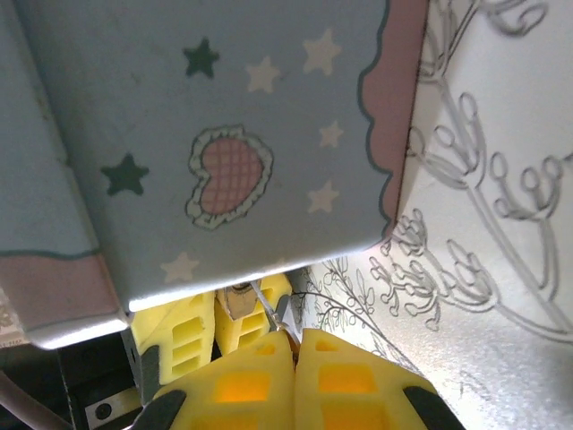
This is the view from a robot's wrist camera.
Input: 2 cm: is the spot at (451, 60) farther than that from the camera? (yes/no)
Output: Yes.
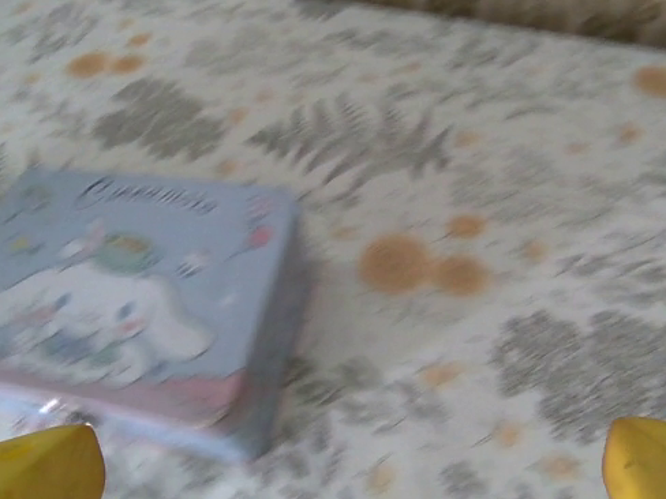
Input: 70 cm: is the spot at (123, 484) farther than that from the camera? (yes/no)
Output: No.
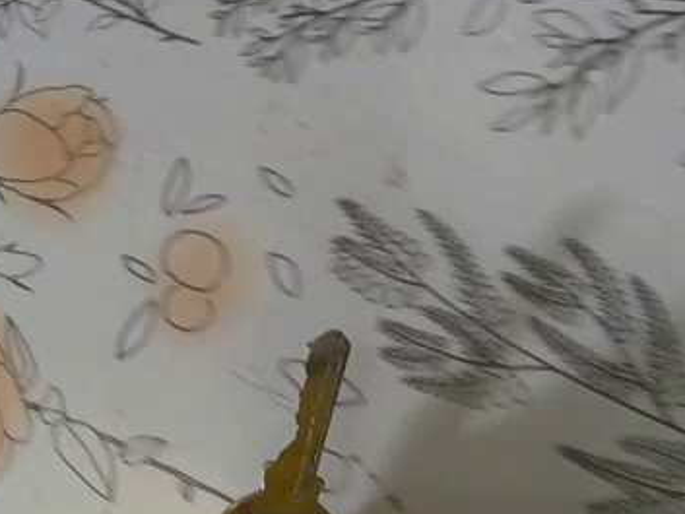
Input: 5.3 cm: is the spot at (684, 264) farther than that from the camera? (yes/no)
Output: Yes.
